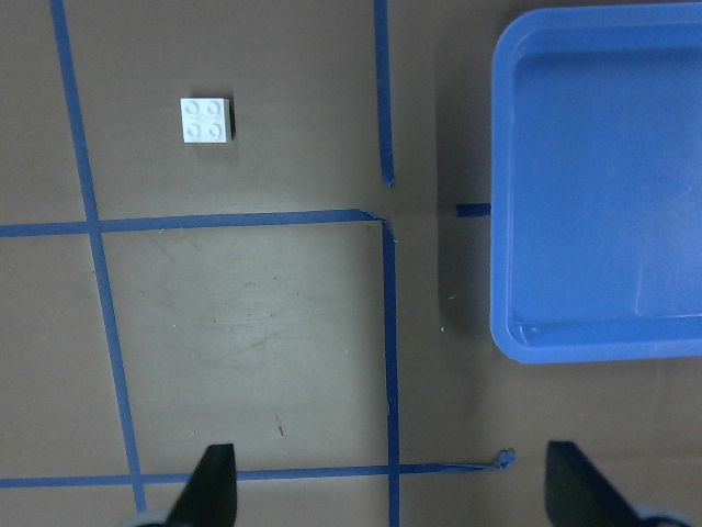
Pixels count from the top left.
Hey, which is nearer the camera, the spot at (422, 504) or the spot at (133, 41)?
A) the spot at (422, 504) B) the spot at (133, 41)
Answer: B
Tell me how far into the scene the spot at (330, 24) sits, measured from the camera.
A) 38 centimeters B) 20 centimeters
Answer: A
Camera-to-spot at (677, 391) range?
A) 79 centimeters B) 46 centimeters
Answer: B
does the spot at (98, 222) exceed 19 centimeters in distance from the camera
A) No B) Yes
Answer: B
What's the camera's distance to the spot at (564, 401)?
A) 11 centimeters B) 23 centimeters C) 94 centimeters D) 46 centimeters
Answer: D
